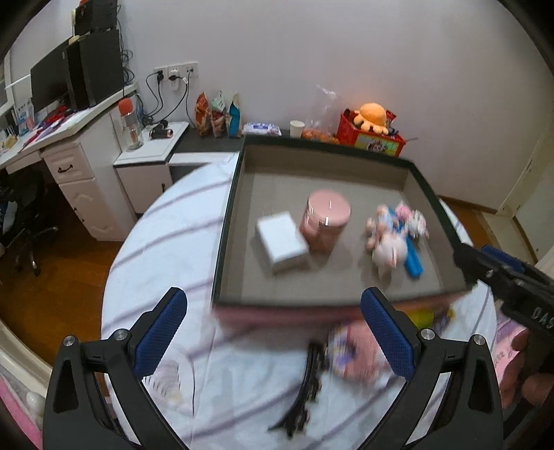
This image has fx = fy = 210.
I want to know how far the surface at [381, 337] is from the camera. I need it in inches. 3.1 in
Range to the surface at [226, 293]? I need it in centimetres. 19.2 cm
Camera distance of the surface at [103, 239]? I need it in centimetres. 98.5 cm
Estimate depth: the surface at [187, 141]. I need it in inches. 37.5 in
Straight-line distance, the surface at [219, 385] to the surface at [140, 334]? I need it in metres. 0.117 m
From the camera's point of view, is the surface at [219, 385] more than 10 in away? No
